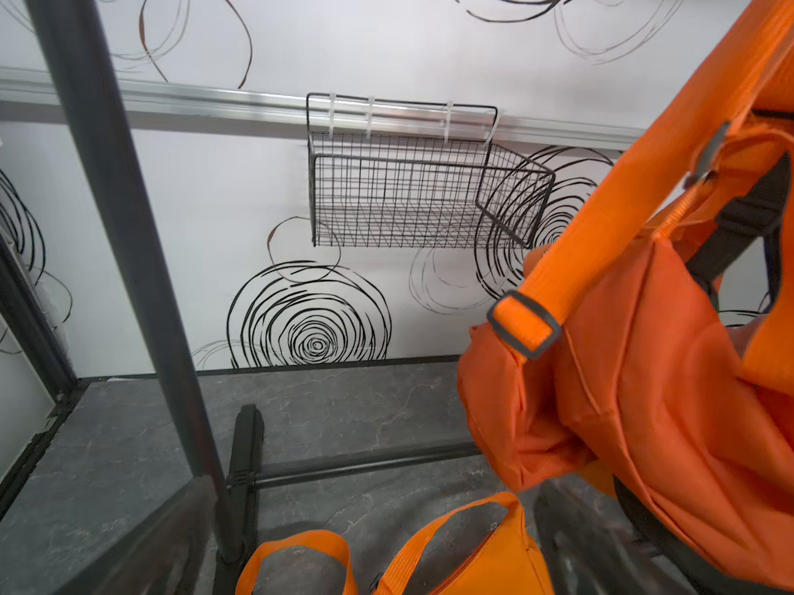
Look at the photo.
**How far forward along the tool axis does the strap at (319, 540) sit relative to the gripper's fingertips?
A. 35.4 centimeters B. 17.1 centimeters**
B. 17.1 centimeters

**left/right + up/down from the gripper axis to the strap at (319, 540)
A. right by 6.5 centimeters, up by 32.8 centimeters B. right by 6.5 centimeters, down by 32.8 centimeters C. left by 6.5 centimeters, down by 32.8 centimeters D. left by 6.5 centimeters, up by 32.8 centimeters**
C. left by 6.5 centimeters, down by 32.8 centimeters

